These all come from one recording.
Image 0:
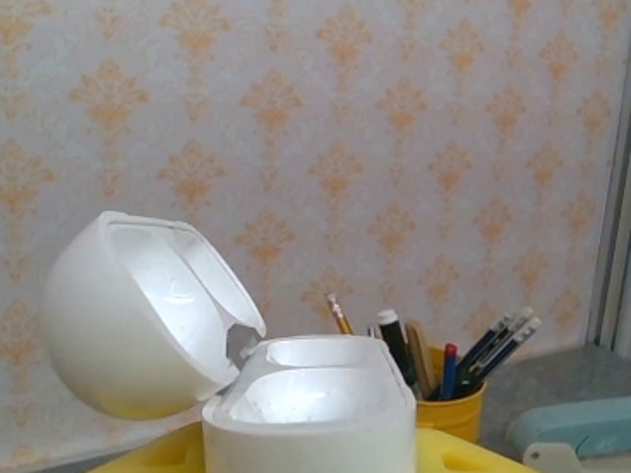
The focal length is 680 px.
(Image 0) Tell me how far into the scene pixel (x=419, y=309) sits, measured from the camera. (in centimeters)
approx. 74 cm
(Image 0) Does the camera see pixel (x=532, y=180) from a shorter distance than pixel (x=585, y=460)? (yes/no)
no
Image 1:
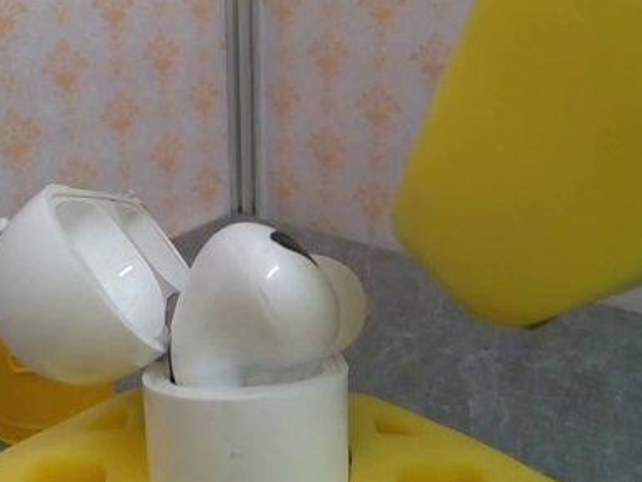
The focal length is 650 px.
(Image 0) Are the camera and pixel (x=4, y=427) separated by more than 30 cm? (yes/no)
yes
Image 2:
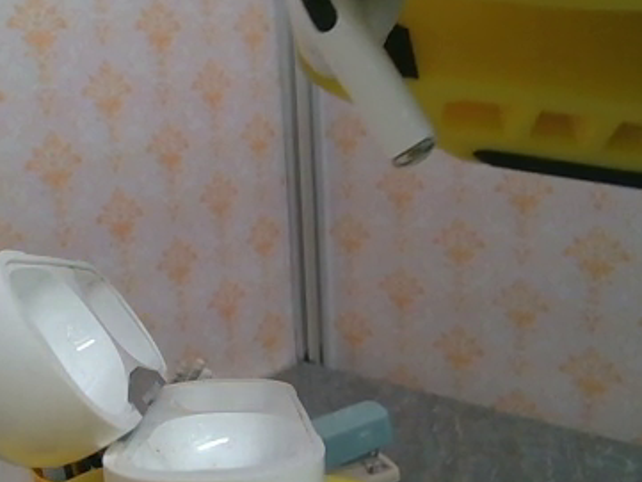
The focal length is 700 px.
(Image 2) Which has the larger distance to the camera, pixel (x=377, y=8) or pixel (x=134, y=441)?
pixel (x=377, y=8)
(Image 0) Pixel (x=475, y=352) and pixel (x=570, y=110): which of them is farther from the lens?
pixel (x=570, y=110)
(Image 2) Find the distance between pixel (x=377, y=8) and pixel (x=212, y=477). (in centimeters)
approx. 6 cm
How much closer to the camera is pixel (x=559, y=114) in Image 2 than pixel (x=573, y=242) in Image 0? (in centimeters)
73 cm
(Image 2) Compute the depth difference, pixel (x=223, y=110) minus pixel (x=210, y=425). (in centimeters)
approx. 72 cm
